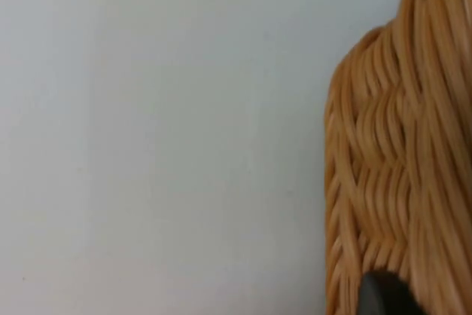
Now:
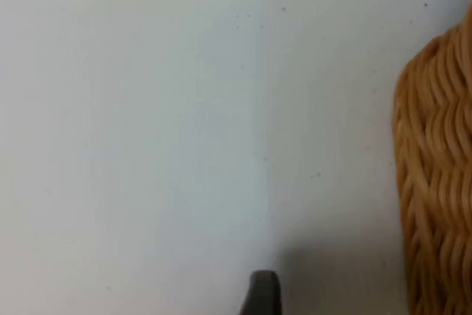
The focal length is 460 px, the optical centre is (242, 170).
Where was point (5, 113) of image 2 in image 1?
[43, 103]
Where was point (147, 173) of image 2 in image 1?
[150, 170]
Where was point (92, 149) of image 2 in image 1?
[109, 144]
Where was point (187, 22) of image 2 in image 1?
[199, 54]
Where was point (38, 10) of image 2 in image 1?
[82, 26]
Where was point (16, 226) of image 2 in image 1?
[37, 197]
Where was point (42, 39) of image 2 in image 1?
[82, 49]
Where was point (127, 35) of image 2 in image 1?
[150, 56]
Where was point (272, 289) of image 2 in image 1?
on the gripper
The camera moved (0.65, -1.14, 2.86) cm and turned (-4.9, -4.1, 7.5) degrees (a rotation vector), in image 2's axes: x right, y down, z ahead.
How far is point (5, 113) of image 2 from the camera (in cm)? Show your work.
Match in image 1: (43, 103)
Lens distortion: small
Without the rotation = (43, 103) rotated by (4.9, 4.1, -7.5) degrees = (69, 89)
Shift in x = 69 - 5 = 64 px
Pixels from centre = 69 - 242 = -173 px
Depth = (focal length * move right - pixels from centre * move ahead) / shift = (460 * 0.65 - (-173) * 2.86) / 64 = (299 - (-494.78)) / 64 = 793.78 / 64 = 12.4 cm
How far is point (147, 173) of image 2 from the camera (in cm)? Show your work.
Match in image 1: (150, 170)
Lens distortion: small
Without the rotation = (150, 170) rotated by (4.9, 4.1, -7.5) degrees = (182, 141)
Shift in x = 182 - 147 = 35 px
Pixels from centre = 182 - 242 = -60 px
Depth = (focal length * move right - pixels from centre * move ahead) / shift = (460 * 0.65 - (-60) * 2.86) / 35 = (299 - (-171.6)) / 35 = 470.6 / 35 = 13.4 cm
